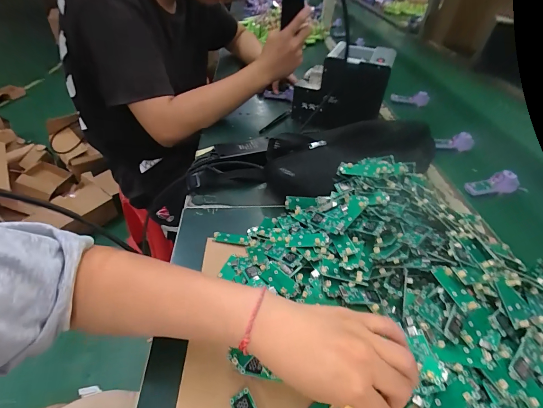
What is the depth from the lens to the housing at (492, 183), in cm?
51.6
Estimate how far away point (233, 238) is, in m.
0.407
